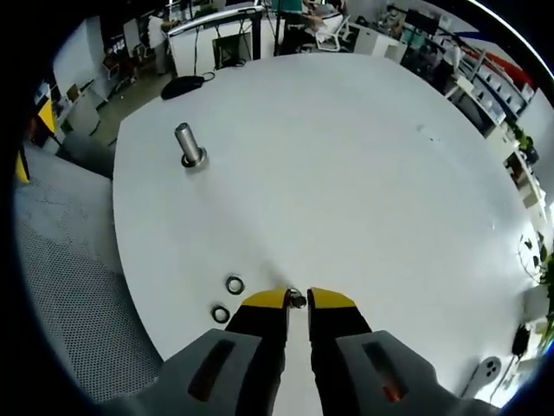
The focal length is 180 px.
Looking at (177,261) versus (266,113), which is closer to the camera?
(177,261)

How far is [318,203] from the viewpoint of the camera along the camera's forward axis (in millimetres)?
207

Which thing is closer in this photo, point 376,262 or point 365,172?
point 376,262

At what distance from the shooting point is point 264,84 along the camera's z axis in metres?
0.324

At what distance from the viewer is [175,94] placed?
30.1 cm

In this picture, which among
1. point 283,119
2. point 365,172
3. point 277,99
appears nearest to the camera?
point 365,172

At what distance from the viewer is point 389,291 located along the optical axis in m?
0.166

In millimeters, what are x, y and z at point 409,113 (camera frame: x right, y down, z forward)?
(290, -229, 333)

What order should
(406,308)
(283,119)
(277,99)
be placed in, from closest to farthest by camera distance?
(406,308) < (283,119) < (277,99)

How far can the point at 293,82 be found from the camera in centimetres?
33.4

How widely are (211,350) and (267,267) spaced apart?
0.125 meters

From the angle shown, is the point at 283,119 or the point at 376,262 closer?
the point at 376,262

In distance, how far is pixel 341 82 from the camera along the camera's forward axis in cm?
35.8

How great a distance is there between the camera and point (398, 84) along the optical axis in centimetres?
42.7

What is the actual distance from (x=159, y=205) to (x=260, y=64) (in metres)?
0.443

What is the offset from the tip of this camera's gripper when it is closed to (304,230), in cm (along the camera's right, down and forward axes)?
(0.4, -3.2, 6.4)

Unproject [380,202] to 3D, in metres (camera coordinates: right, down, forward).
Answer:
(0.116, -0.007, 0.214)

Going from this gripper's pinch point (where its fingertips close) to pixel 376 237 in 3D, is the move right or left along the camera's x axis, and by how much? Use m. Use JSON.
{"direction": "right", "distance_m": 0.089}

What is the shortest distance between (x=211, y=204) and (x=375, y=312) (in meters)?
0.216

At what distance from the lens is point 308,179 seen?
220 mm

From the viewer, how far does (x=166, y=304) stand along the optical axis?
14.3 cm

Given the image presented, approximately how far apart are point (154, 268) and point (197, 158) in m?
0.143

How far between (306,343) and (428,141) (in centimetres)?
42.4

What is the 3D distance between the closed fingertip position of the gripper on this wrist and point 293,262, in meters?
0.049

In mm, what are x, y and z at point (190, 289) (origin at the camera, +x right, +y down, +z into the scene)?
(-102, 83, 155)

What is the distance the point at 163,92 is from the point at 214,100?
0.163m

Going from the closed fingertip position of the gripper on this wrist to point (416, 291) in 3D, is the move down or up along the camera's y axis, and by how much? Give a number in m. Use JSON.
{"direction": "down", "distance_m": 0.045}
